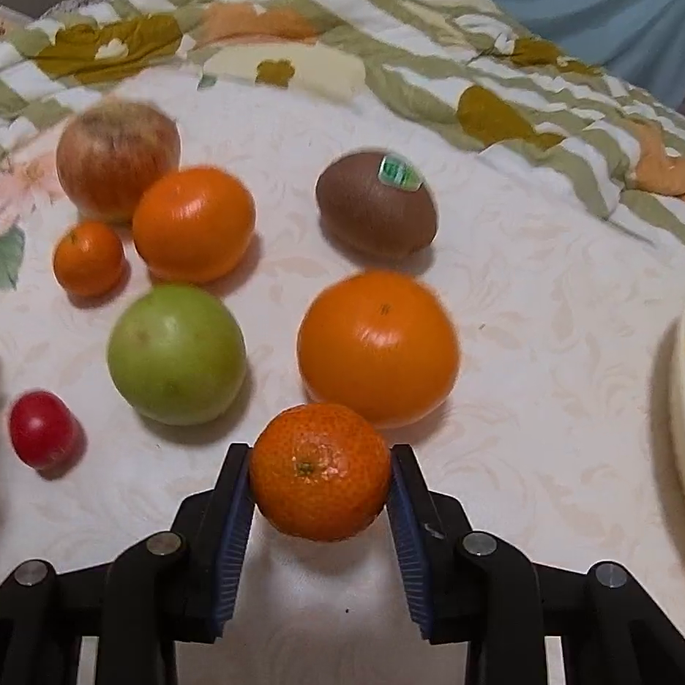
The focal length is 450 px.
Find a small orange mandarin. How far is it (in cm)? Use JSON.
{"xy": [317, 462], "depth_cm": 9.8}
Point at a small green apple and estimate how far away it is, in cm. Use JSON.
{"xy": [176, 346], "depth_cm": 14.3}
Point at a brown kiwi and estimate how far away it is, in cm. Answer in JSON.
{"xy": [383, 221], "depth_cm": 19.3}
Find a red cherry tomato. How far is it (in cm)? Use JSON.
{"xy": [42, 426], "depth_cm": 14.8}
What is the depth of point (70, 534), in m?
0.147
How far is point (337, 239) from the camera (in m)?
0.225
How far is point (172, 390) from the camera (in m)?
0.144
